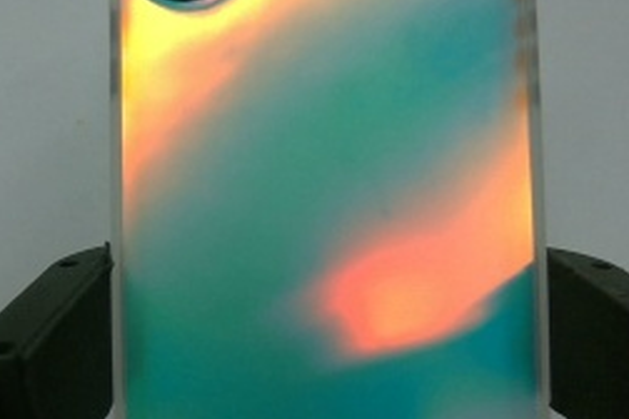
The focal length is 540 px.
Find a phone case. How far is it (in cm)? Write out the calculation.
Position in the image: (328, 250)
Endpoints: (118, 241), (540, 237)
Size in pixels = √((540 − 118)² + (241 − 237)²) = 422 px
True size ≈ 6.4 cm
Distance from the camera = focal length × true size ÷ size in pixels = 540 × 6.4 ÷ 422 = 8.2 cm
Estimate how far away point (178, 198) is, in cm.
8.0
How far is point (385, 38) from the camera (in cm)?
8.0
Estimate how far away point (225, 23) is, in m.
0.08
